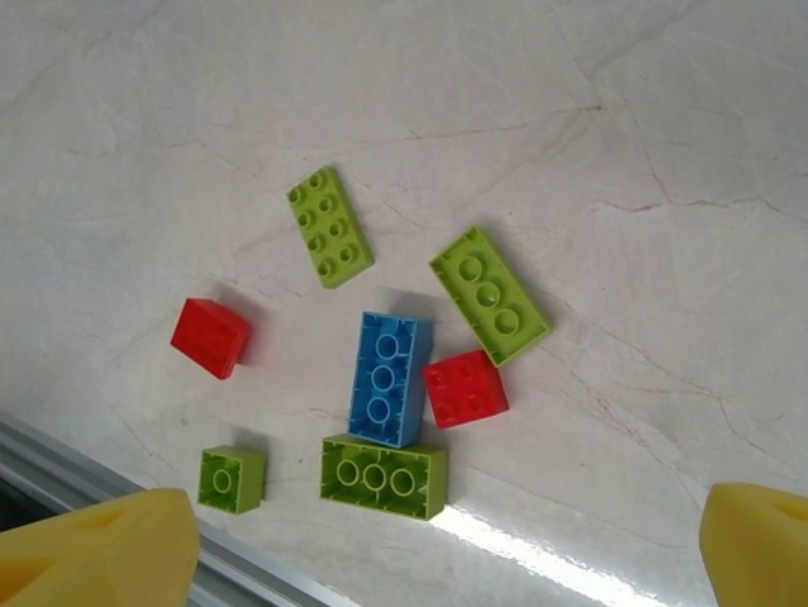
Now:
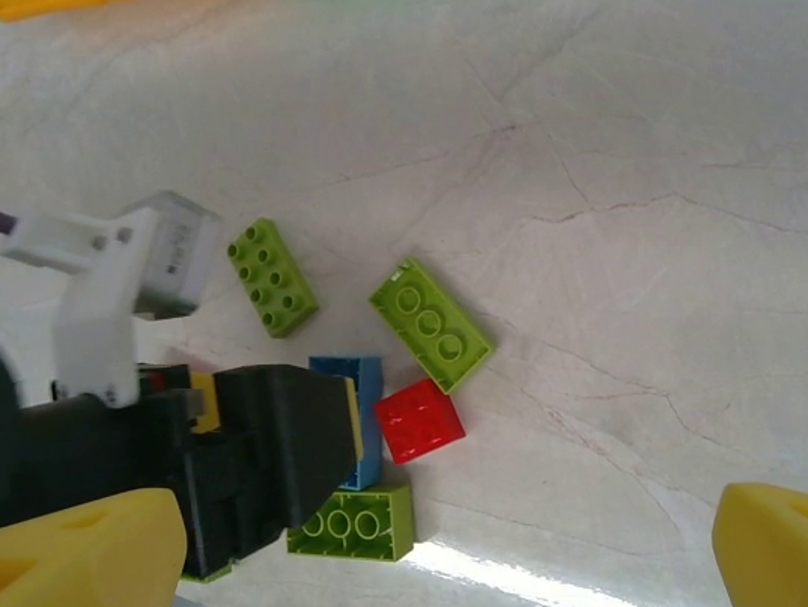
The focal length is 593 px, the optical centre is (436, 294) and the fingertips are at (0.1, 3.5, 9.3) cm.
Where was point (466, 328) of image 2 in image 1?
[525, 305]
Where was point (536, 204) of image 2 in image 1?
[612, 189]
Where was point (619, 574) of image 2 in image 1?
[645, 561]
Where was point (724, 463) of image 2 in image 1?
[767, 471]
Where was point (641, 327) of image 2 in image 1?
[703, 328]
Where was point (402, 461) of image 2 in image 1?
[444, 426]
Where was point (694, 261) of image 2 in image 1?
[768, 269]
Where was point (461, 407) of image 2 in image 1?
[509, 381]
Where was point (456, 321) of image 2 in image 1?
[516, 297]
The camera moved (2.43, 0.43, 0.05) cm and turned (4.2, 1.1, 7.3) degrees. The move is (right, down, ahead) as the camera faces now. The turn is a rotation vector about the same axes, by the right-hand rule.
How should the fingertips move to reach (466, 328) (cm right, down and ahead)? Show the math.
Same point in image 1: (525, 305)
Lens distortion: small
Without the rotation = (525, 305) rotated by (-4.2, -1.1, -7.3) degrees = (517, 338)
Disparity in x = 517 - 466 = 51 px
Pixels from centre = 517 - 436 = 81 px
Depth = (focal length · move right - pixels from centre · move ahead) / disparity = (593 · 2.43 - 81 · 0.05) / 51 = (1440.99 - 4.05) / 51 = 1436.94 / 51 = 28.2 cm
Right of the camera = (x - centre x) · depth / focal length = (466 - 436) · 28.2 / 593 = 1.4 cm
Down from the camera = (y - centre y) · depth / focal length = (328 - 294) · 28.2 / 593 = 1.6 cm
From the fingertips = (right, down, depth) - fingertips = (1.4, 1.6, 28.2) - (0.1, 3.5, 9.3) = (1.3, -1.9, 18.9) cm
Would closing now pinch that exact spot? no
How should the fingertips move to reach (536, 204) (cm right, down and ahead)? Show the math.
Same point in image 1: (612, 189)
Lens distortion: small
Without the rotation = (612, 189) rotated by (-4.2, -1.1, -7.3) degrees = (586, 213)
Disparity in x = 586 - 536 = 50 px
Pixels from centre = 586 - 436 = 150 px
Depth = (focal length · move right - pixels from centre · move ahead) / disparity = (593 · 2.43 - 150 · 0.05) / 50 = (1440.99 - 7.5) / 50 = 1433.49 / 50 = 28.7 cm
Right of the camera = (x - centre x) · depth / focal length = (536 - 436) · 28.7 / 593 = 4.8 cm
Down from the camera = (y - centre y) · depth / focal length = (204 - 294) · 28.7 / 593 = -4.4 cm
From the fingertips = (right, down, depth) - fingertips = (4.8, -4.4, 28.7) - (0.1, 3.5, 9.3) = (4.7, -7.9, 19.4) cm
Would closing now pinch that exact spot? no
